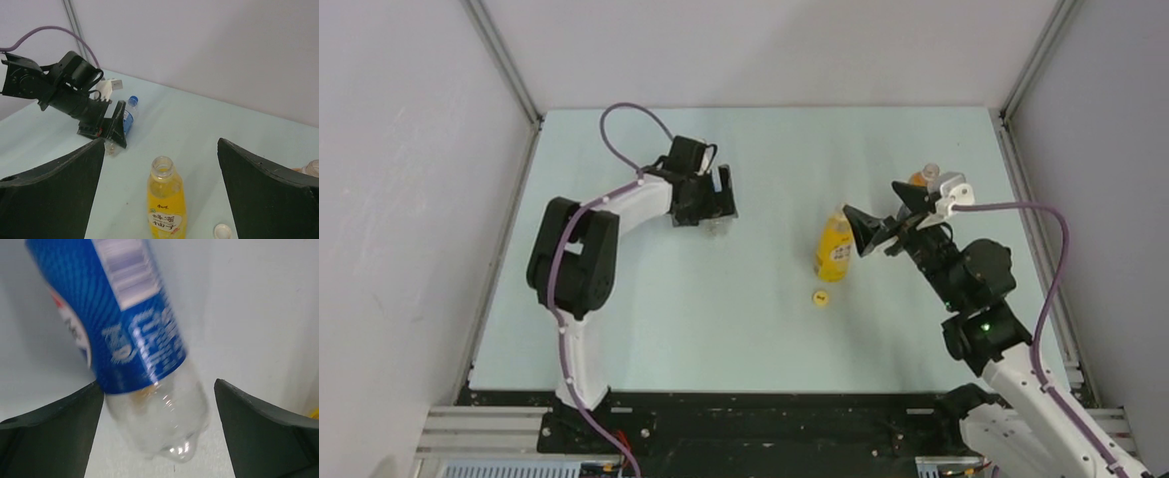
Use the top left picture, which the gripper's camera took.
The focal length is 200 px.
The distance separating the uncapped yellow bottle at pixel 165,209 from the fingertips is 6 inches.
